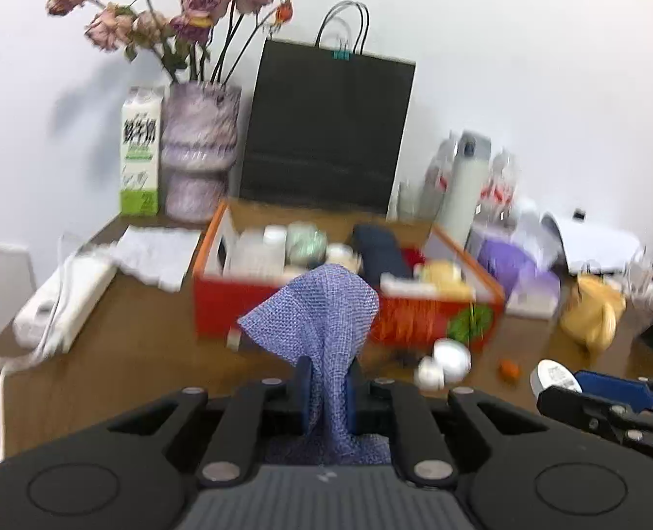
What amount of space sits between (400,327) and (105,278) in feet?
1.09

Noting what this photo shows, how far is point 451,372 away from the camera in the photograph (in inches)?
13.11

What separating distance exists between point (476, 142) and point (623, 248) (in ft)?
1.81

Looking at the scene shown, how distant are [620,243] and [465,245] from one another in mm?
496

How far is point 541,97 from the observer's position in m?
0.64

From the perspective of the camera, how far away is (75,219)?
683mm

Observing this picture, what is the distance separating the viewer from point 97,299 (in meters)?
0.34

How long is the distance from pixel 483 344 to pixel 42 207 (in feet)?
3.04

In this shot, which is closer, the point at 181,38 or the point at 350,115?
the point at 181,38

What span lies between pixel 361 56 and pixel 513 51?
364mm

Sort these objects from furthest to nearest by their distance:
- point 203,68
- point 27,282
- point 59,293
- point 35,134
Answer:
point 27,282
point 35,134
point 203,68
point 59,293

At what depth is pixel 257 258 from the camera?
1.432 feet

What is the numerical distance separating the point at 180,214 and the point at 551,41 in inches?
33.97

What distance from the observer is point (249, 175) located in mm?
582

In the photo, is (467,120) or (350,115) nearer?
(350,115)

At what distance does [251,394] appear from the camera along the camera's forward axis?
0.09 m

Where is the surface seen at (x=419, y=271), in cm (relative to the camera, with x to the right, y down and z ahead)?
(12.0, 0.8, 46.4)

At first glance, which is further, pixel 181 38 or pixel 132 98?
pixel 132 98

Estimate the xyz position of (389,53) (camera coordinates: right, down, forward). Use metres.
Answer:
(0.119, -0.402, 0.599)

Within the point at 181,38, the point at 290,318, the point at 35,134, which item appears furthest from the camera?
the point at 35,134

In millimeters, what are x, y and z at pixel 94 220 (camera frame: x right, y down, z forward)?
(-516, -104, 689)

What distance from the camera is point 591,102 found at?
643 mm

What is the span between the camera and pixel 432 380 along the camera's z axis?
0.33 m
